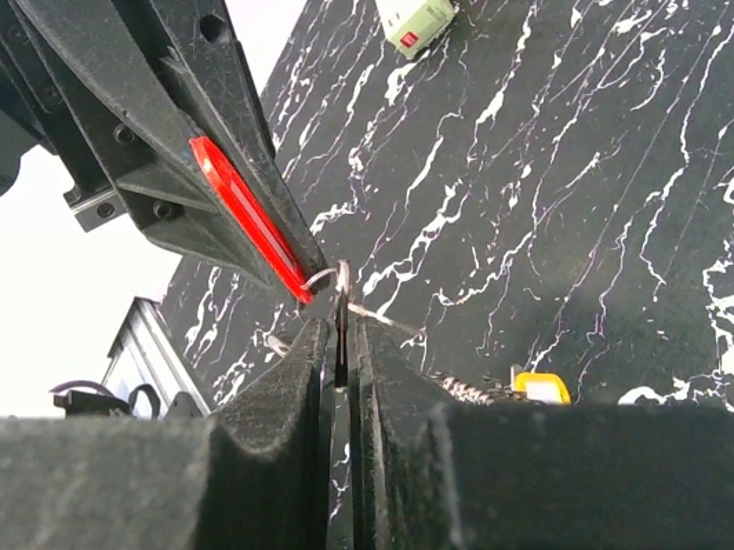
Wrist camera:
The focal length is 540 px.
In this image, which is closer: the spot at (718, 254) or the spot at (100, 268)? Reply in plain English.
=> From the camera's viewpoint, the closer of the spot at (718, 254) and the spot at (100, 268) is the spot at (718, 254).
Who's farther from the camera here, the spot at (340, 91) or the spot at (618, 36)? Reply in plain English.
=> Comparing the spot at (340, 91) with the spot at (618, 36), the object at greater depth is the spot at (340, 91).
Give the 3D distance separating the spot at (718, 254) and the spot at (169, 332). Give it in centimeters. Round it. Reply in plain English.
=> As the crow flies, the spot at (718, 254) to the spot at (169, 332) is 58 centimetres.
Compared with the spot at (169, 332), is the spot at (388, 124) closer to the camera? (yes/no)
=> Yes.
The spot at (440, 155) is how far from the camera? Give it in centimeters. Round it. Reply in plain English.
=> The spot at (440, 155) appears at a camera distance of 42 centimetres.
